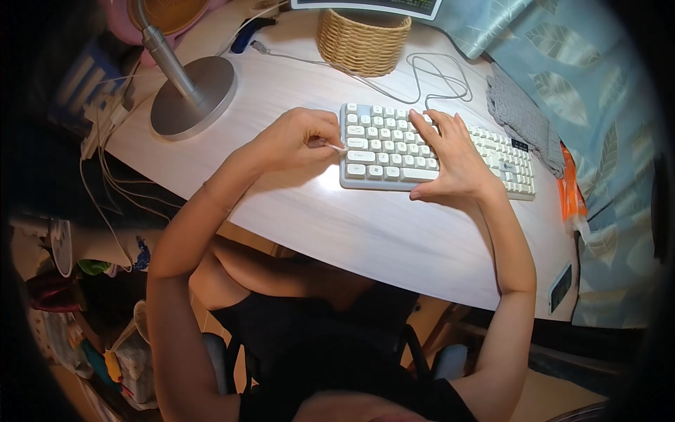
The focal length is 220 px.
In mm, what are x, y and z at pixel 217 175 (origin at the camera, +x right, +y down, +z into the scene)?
(-142, -38, 222)

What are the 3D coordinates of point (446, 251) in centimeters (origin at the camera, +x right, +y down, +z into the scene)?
(15.8, 6.4, 28.8)

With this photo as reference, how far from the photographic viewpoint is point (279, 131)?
21.9 centimetres

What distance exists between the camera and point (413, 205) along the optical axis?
0.968 feet

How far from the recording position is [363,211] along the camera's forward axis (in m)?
0.286

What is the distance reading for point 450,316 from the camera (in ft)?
3.377

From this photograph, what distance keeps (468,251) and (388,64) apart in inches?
13.38

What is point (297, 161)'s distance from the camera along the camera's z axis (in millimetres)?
233

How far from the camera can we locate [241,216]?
0.265 meters

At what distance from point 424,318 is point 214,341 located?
3.410 feet

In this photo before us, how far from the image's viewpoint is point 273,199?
0.900 feet

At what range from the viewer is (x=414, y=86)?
1.102ft

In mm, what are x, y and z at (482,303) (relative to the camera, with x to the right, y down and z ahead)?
(248, 165, 288)

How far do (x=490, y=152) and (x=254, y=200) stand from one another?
0.392 m

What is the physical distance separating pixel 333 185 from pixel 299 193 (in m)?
0.046

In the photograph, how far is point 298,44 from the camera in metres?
0.327

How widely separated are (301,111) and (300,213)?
0.127 metres
